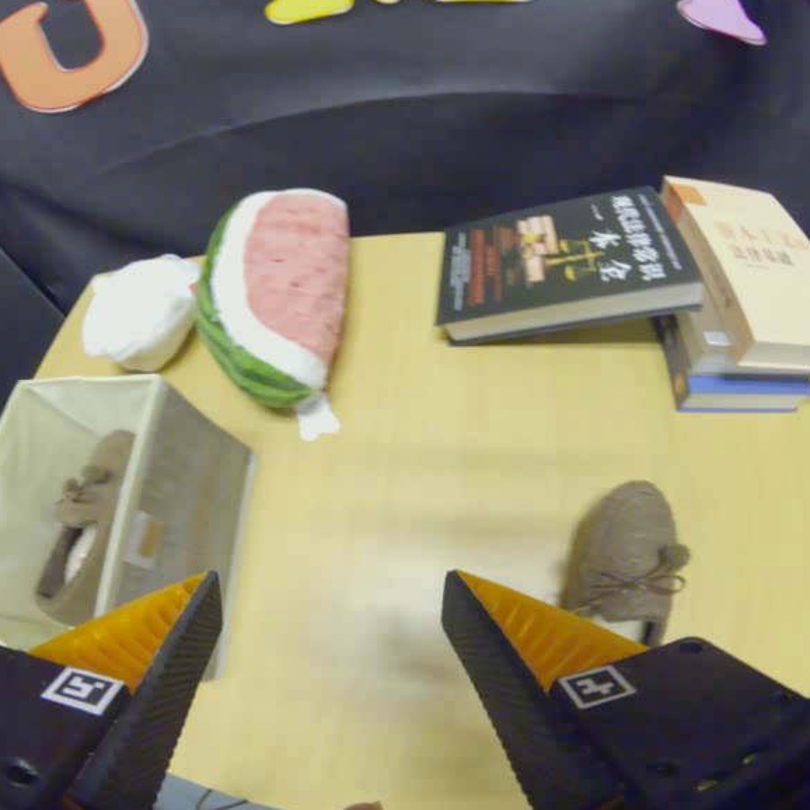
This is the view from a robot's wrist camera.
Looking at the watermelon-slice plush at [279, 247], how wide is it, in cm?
13.8 cm
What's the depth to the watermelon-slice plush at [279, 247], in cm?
43.0 cm
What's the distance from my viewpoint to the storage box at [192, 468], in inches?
13.1 in
